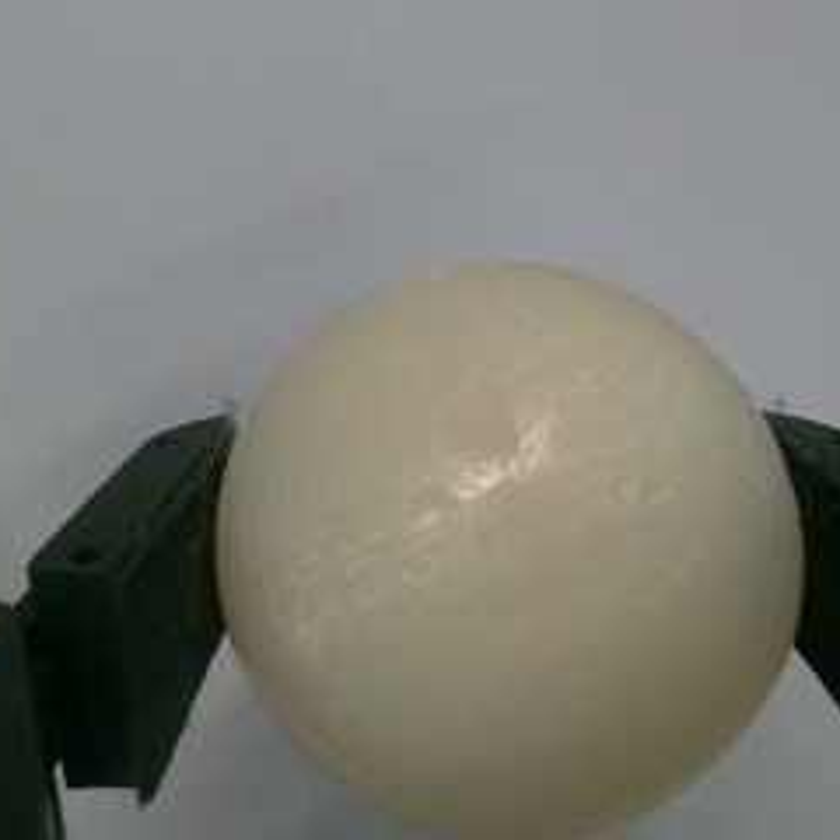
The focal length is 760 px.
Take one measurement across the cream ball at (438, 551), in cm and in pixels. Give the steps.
True size ≈ 6.0 cm
Edges: (218, 551), (799, 551)
Size in pixels = 799 - 218 = 581 px
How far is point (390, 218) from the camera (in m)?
0.208
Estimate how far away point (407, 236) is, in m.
0.205
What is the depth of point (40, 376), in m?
0.184
